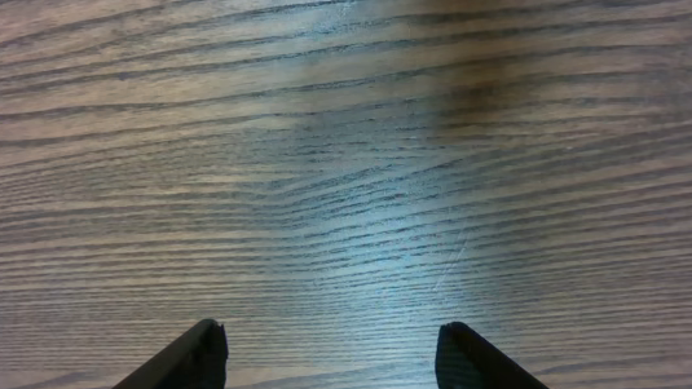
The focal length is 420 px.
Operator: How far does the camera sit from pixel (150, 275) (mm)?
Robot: Roughly 167 millimetres.
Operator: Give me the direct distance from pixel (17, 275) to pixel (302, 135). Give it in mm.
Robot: Roughly 149 millimetres.
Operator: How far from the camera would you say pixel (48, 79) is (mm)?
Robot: Roughly 130 millimetres.
